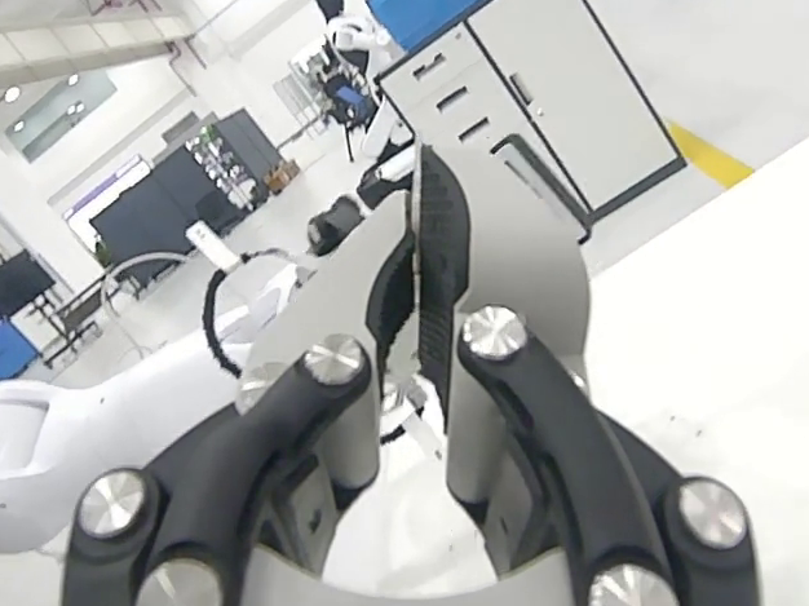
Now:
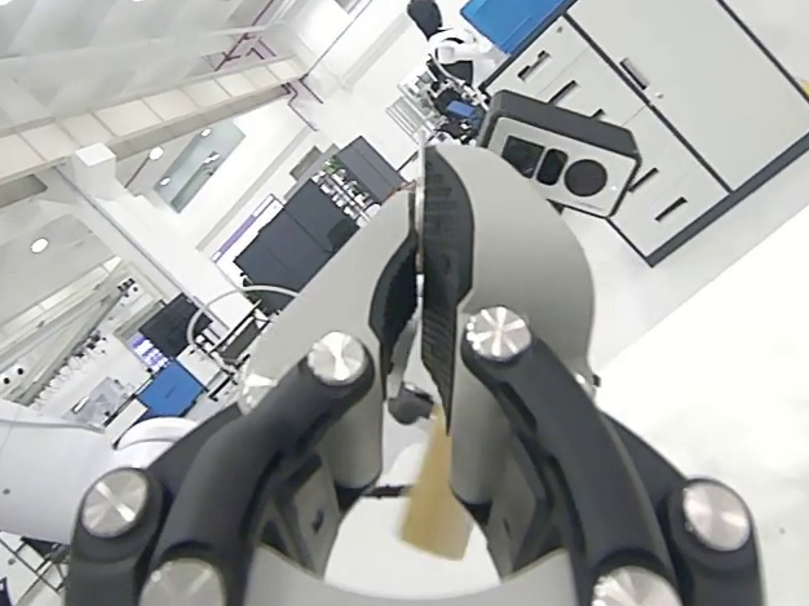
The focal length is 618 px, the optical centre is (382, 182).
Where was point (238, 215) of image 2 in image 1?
[98, 173]
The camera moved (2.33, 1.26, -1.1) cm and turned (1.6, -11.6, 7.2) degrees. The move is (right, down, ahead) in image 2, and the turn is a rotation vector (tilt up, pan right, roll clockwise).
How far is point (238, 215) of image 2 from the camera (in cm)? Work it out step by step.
Match in image 1: (98, 173)
Lens distortion: small
Corrected for the turn = (98, 173) rotated by (-1.6, 11.6, -7.2) degrees = (240, 216)
Parallax in x = 240 - 238 = 2 px, too small to triangulate
Estimated depth ≈ 723.8 cm
